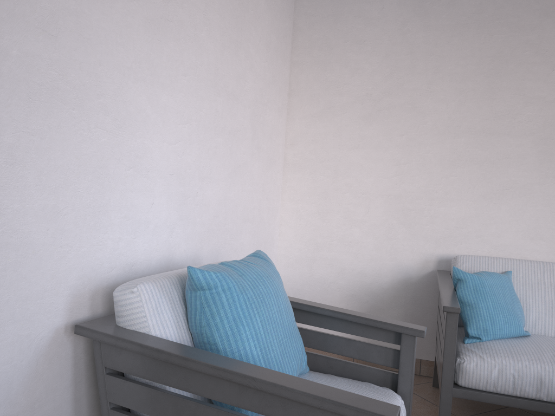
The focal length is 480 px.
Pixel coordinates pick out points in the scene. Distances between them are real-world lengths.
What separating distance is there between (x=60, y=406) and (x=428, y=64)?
8.45 feet

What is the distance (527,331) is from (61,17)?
236 cm

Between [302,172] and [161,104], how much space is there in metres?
1.56

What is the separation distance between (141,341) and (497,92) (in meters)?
2.46

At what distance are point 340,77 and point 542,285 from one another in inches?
64.8

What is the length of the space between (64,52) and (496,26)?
97.2 inches

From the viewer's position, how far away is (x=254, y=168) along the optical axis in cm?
258

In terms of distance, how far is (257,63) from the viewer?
2.51m

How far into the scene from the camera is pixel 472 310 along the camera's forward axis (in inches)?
88.9

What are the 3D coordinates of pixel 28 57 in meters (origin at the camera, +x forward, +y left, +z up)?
(1.08, 0.56, 0.34)

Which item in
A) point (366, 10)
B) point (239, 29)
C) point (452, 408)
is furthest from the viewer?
point (366, 10)

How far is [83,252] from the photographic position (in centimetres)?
130

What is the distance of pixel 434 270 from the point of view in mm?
2857

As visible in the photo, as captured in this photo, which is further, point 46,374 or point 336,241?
point 336,241

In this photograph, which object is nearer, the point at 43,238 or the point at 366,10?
the point at 43,238

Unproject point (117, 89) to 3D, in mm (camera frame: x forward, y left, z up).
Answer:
(1394, 465, 343)

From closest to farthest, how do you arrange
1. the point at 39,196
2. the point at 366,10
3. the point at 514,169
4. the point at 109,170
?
the point at 39,196
the point at 109,170
the point at 514,169
the point at 366,10

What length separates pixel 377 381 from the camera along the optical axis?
171cm

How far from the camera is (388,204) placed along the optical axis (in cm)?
293

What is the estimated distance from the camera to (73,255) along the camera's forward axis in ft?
4.16

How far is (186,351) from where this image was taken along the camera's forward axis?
3.73 feet

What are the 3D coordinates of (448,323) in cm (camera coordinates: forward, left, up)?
(207, -74, -50)
